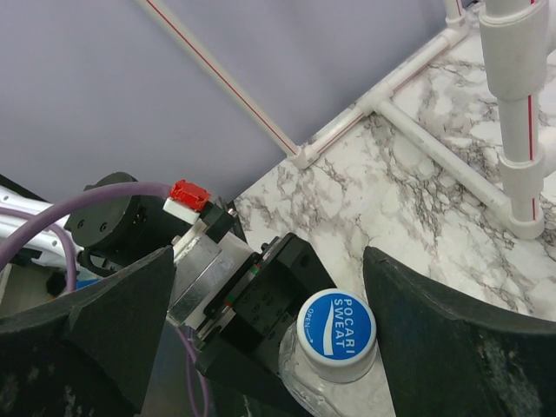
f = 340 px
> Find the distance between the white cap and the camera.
Roughly 0.124 meters
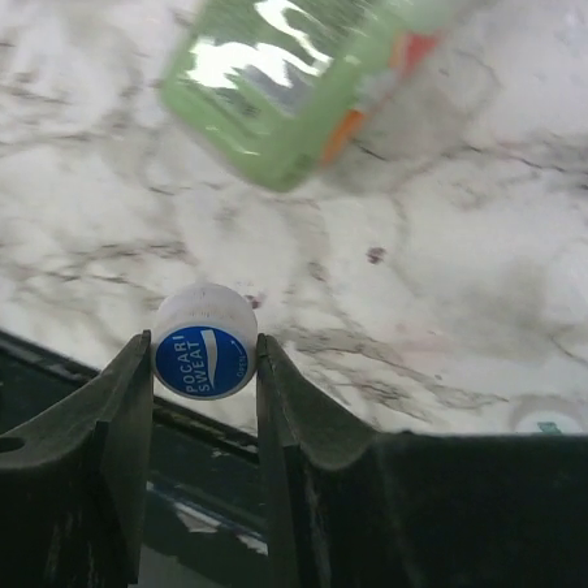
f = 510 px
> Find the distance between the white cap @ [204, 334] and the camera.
Roughly 0.129 meters
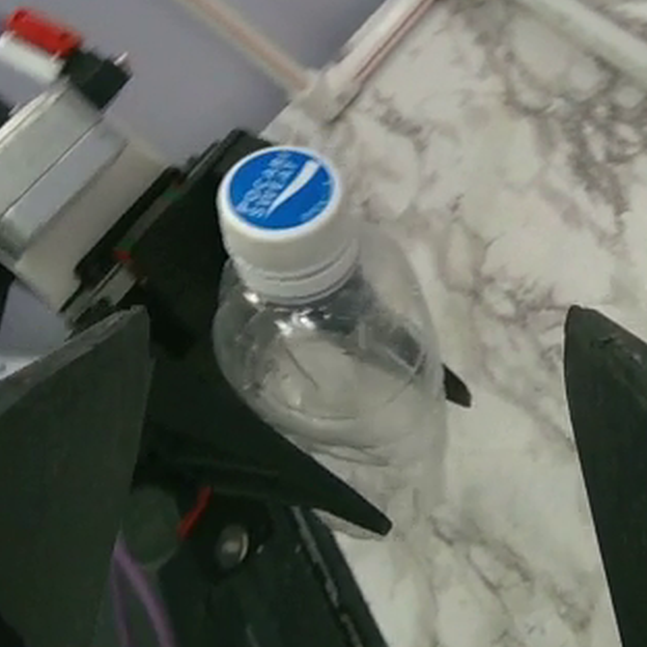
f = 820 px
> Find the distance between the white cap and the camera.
Roughly 0.185 meters
